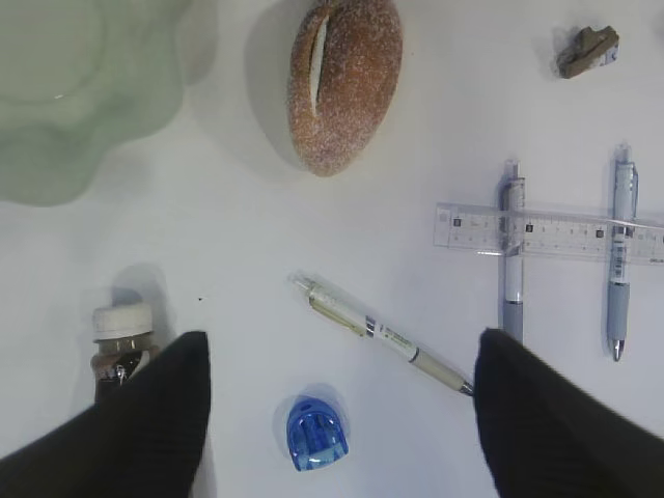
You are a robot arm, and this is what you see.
The gap between the jaw tips and the bottle is about 21 cm.
In the gripper's frame, the bread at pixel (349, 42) sits relative to its pointing line, up or down, at 7 cm up.
To center the blue pencil sharpener on the tool axis, the gripper moves 1 cm to the left and 16 cm down.
Moving straight along its axis, the tool tip reaches the level of the bread after 19 cm.
